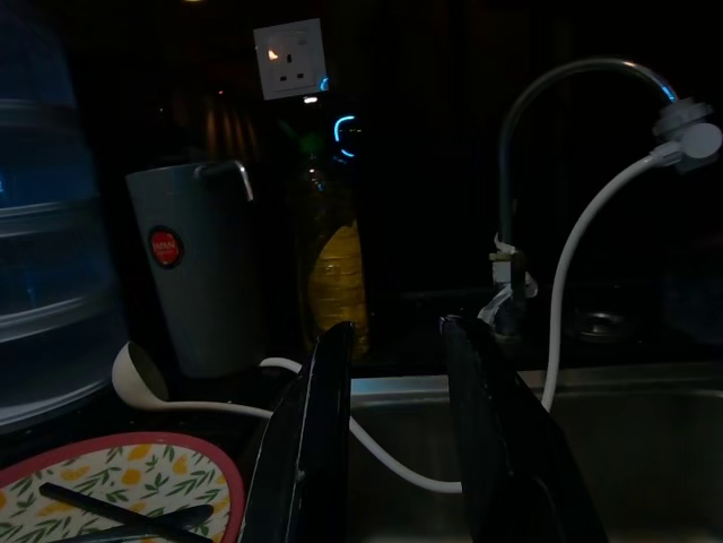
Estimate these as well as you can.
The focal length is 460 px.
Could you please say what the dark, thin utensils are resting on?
The lemon-patterned plate
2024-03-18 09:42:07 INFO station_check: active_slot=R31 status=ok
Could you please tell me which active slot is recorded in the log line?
Slot R31
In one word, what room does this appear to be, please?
Kitchen
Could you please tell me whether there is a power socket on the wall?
Yes, there is a white power socket on the wall.
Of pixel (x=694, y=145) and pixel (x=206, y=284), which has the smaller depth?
Going with pixel (x=694, y=145).
